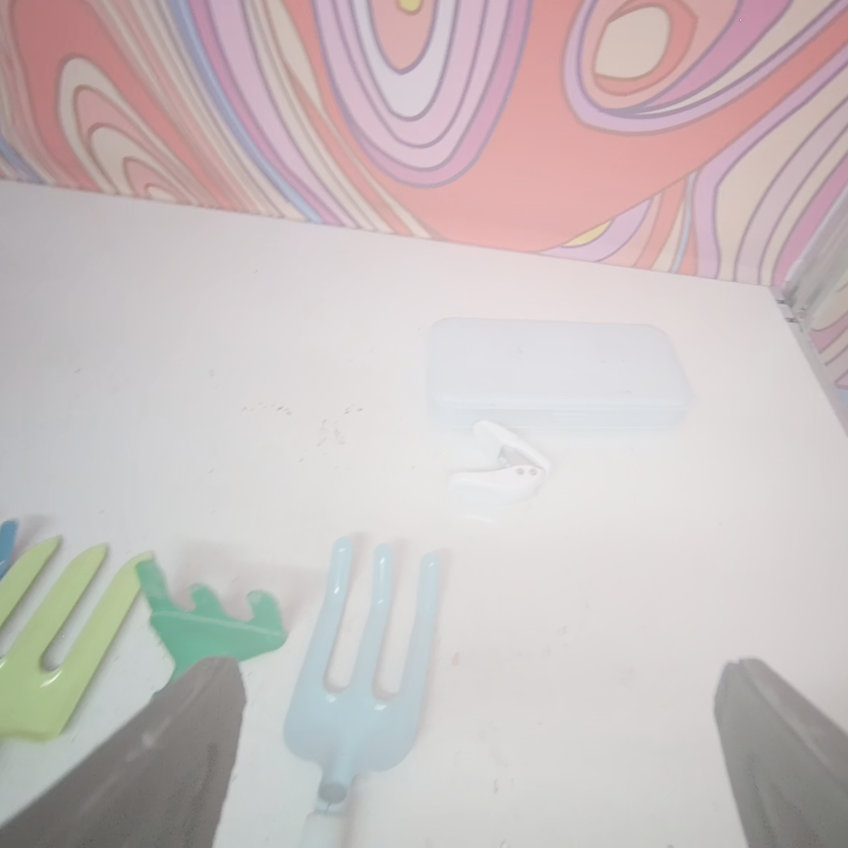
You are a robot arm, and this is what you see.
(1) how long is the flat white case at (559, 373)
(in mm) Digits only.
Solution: 205
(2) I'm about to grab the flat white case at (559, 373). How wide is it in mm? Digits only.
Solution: 87
